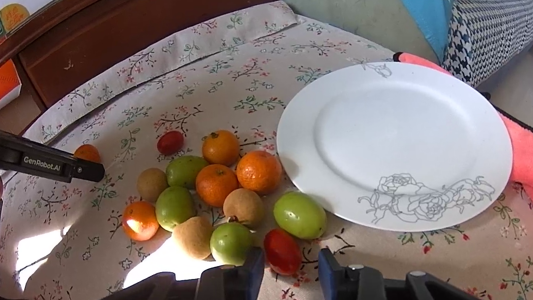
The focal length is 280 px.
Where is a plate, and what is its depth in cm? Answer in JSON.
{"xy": [394, 145], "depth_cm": 22.5}
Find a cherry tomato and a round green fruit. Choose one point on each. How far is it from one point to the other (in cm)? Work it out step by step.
Cherry tomato: at (284, 255), depth ≈ 16.2 cm
Round green fruit: at (298, 214), depth ≈ 17.5 cm
Difference across the image ≈ 2.5 cm
Depth difference = 17.5 - 16.2 = 1.3 cm
Distance = √(difference across the image² + depth difference²) = √(2.5² + 1.3²) = 2.8 cm
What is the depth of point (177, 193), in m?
0.189
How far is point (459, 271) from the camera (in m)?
0.163
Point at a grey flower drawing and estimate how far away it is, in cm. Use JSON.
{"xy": [400, 195], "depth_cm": 18.9}
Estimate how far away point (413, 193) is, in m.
0.188
